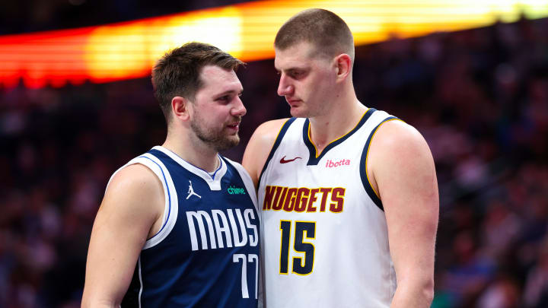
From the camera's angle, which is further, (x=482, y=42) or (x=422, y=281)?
(x=482, y=42)

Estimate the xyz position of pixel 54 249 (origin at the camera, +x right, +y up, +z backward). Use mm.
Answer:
(-3032, -1314, -19828)

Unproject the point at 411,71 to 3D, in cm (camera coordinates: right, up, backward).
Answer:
(218, 131, -2281)

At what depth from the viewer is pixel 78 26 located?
2541 centimetres

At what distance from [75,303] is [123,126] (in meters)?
6.88

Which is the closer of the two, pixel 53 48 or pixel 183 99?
pixel 183 99

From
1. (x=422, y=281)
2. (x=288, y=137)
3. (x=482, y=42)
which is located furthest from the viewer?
(x=482, y=42)

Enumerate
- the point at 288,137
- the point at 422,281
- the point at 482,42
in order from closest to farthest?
the point at 422,281
the point at 288,137
the point at 482,42

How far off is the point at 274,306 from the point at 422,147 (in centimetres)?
117

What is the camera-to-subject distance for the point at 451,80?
21.0 meters

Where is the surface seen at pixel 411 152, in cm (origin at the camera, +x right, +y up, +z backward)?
(61, 1, -635)

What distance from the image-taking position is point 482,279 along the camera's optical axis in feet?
50.6

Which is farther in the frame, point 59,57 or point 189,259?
point 59,57

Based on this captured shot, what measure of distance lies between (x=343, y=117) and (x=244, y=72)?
18.3 metres

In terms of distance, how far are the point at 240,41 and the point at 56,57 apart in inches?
132

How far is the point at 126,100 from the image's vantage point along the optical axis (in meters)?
25.1

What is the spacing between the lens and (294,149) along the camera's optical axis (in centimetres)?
735

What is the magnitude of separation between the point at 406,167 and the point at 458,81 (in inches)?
582

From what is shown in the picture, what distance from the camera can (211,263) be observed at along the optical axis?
21.9 ft

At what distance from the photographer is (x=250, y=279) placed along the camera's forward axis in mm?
6941

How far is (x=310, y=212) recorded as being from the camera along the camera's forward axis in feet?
22.4

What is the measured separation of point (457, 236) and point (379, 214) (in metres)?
11.0

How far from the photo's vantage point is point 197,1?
1019 inches
